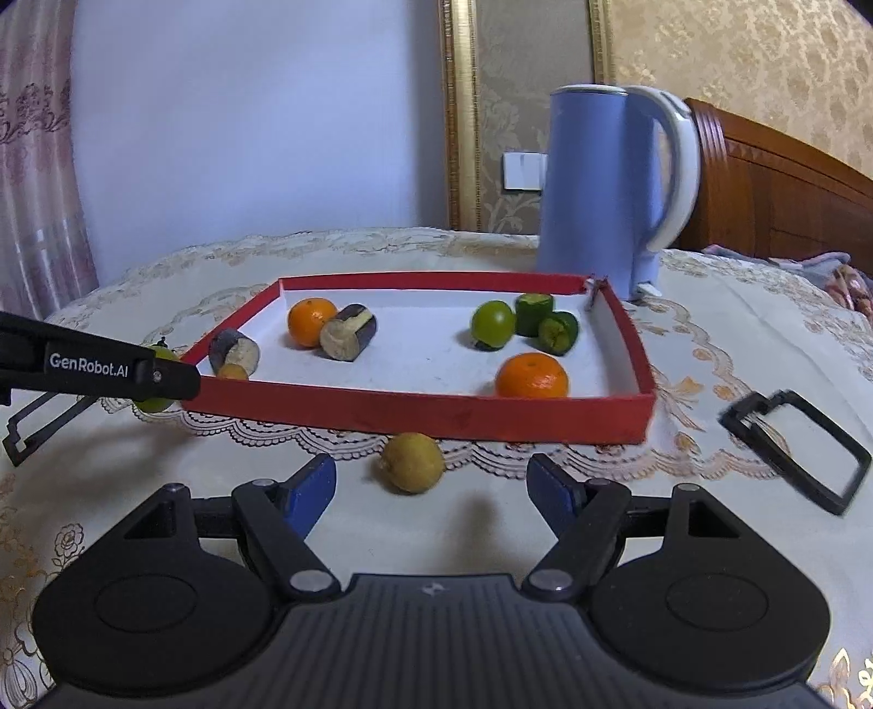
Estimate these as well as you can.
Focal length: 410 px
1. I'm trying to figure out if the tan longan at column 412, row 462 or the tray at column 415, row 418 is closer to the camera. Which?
The tan longan.
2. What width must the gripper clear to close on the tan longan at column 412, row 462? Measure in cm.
Approximately 3.2 centimeters.
